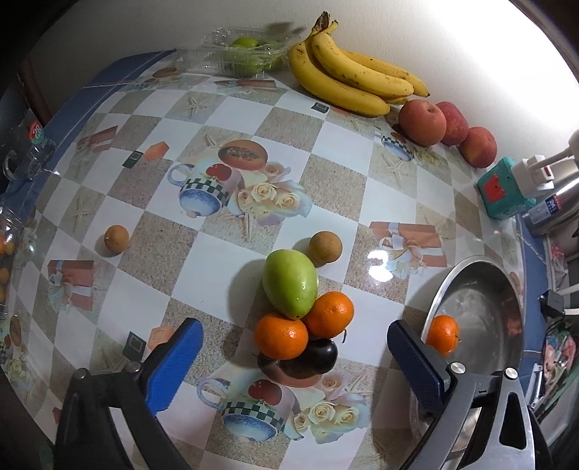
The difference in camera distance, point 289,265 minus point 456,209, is -91 millimetres.
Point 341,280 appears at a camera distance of 189 millimetres.
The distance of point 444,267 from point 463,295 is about 46 millimetres.
